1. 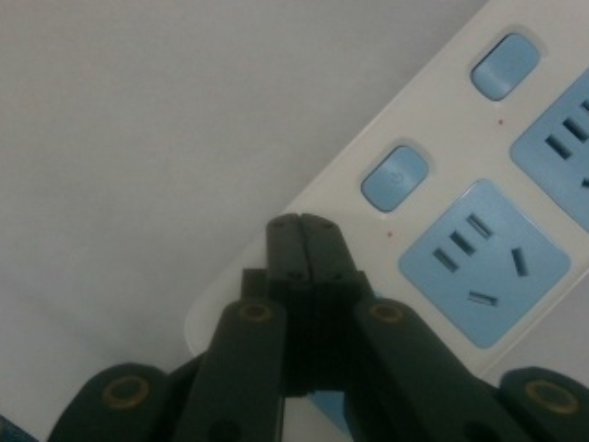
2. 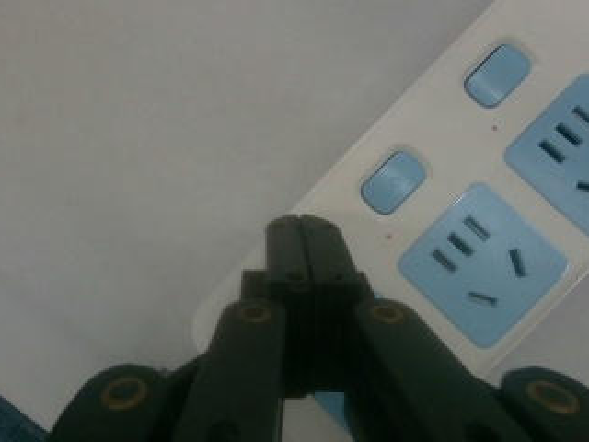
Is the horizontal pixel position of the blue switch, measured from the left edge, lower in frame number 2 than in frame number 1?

yes

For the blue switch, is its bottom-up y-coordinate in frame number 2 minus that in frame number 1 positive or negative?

negative

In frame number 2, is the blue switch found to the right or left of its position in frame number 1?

left

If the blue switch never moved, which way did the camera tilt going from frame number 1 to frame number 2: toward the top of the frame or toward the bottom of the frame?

toward the top of the frame

